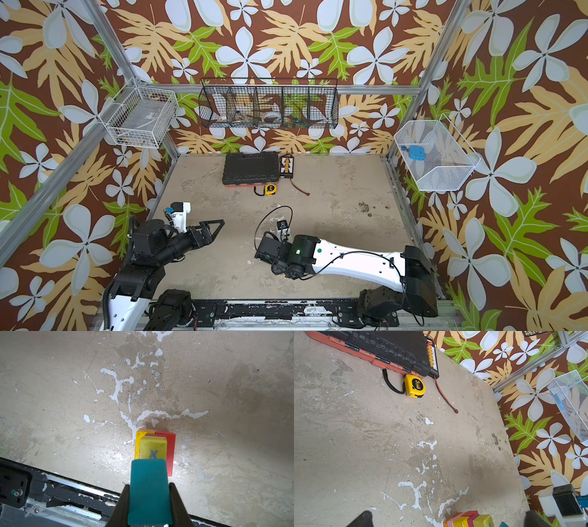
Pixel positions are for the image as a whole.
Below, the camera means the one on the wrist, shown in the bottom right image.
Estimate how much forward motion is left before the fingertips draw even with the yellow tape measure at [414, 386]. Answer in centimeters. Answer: 35.9 cm
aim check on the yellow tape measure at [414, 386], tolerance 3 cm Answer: No
